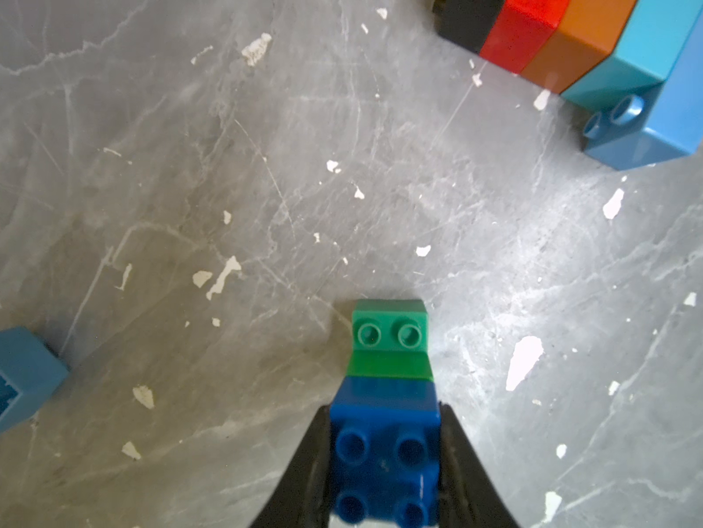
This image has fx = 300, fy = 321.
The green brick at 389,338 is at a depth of twelve centimetres.
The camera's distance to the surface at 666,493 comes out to thirteen centimetres.
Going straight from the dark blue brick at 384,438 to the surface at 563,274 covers eleven centimetres.
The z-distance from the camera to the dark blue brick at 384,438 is eight centimetres.
